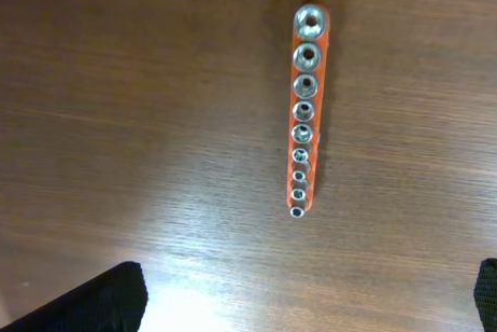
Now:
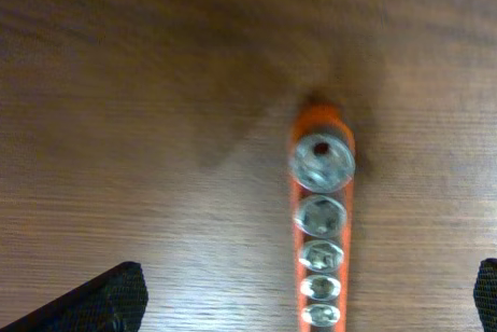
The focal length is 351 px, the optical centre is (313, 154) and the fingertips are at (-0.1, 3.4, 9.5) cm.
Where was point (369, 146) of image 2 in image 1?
[340, 33]
